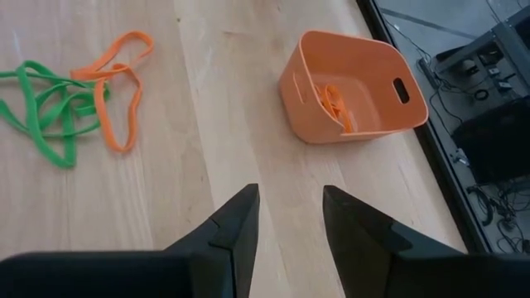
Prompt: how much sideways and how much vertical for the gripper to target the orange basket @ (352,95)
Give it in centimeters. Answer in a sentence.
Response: You'd go 9.6 centimeters right and 0.2 centimeters up.

